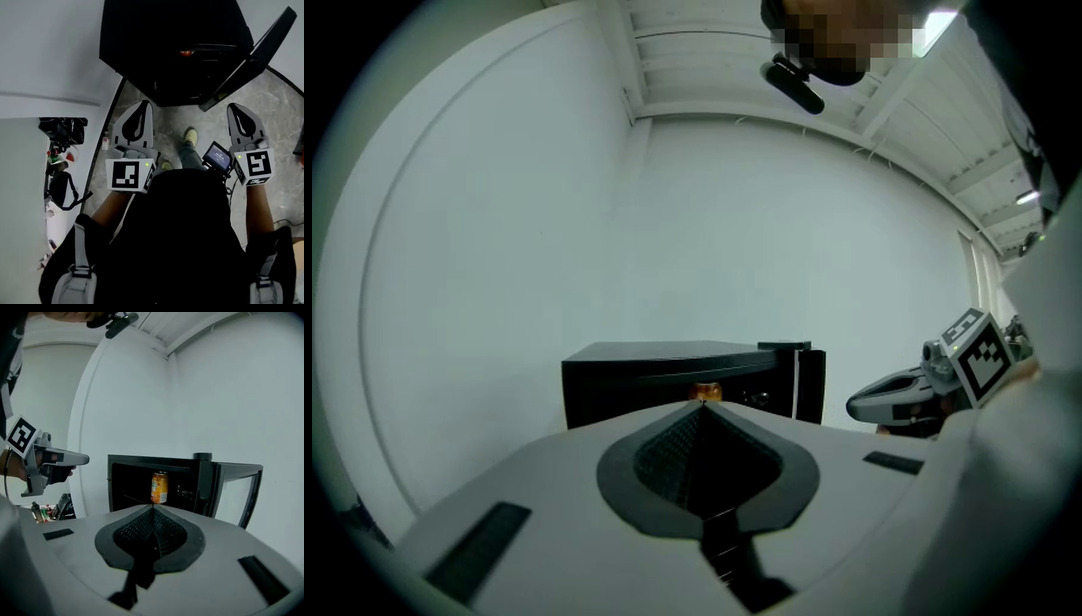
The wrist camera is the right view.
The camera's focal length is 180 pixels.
Input: What's the distance from my viewpoint to pixel (782, 239)? Answer in m. Roughly is fine.
Output: Roughly 1.05 m
Input: Find which of pixel (719, 139) and pixel (567, 213) lies farther from the camera.
Output: Pixel (719, 139)
Input: How much is the distance from pixel (719, 139) to pixel (782, 239)? Answer in m. Roughly is fine.
Output: Roughly 0.95 m
Input: Estimate the distance that separates pixel (800, 206) and pixel (567, 213). Answer in m. Roughly is fine.
Output: Roughly 1.37 m
Input: What's the range from the camera to pixel (800, 206)? Answer in m. Roughly is fine.
Output: Roughly 1.07 m
